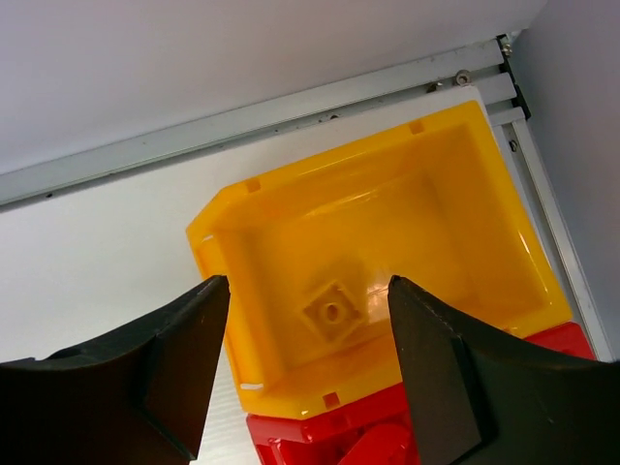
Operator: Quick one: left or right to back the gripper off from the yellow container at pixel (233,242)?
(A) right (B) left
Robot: (A)
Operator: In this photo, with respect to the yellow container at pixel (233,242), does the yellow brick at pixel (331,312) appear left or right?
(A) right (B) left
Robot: (A)
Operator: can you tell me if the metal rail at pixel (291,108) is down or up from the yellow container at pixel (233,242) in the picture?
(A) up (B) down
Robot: (A)
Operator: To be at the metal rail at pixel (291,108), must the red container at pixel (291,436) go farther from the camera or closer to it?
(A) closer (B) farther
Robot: (B)
